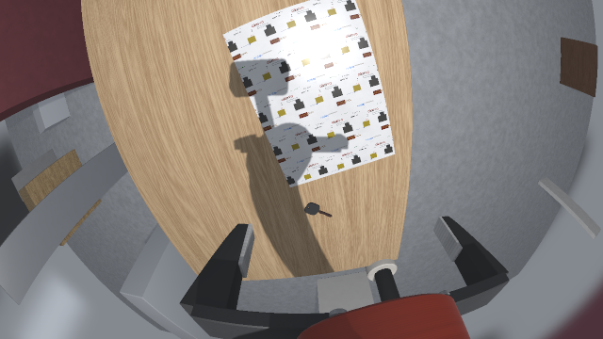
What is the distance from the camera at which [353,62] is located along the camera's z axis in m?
0.305

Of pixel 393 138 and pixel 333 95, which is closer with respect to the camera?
pixel 333 95

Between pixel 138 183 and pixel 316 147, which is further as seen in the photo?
pixel 138 183

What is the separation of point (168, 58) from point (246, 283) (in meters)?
2.352

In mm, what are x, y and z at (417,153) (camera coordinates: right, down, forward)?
(814, -115, 1374)

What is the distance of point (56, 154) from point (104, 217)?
0.948 m

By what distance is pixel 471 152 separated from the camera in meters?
1.371

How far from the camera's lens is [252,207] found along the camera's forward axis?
43.9 cm

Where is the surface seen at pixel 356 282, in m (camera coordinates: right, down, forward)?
(0.547, 1.126, 1.915)

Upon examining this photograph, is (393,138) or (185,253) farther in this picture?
(185,253)

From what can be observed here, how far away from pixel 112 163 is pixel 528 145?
3.598 meters

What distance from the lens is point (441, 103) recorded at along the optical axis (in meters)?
1.195

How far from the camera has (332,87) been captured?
32.5cm

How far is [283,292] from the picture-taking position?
7.197 ft

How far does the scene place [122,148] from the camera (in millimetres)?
363

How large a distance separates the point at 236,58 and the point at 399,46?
259 mm

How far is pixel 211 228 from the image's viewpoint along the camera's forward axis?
1.540 feet
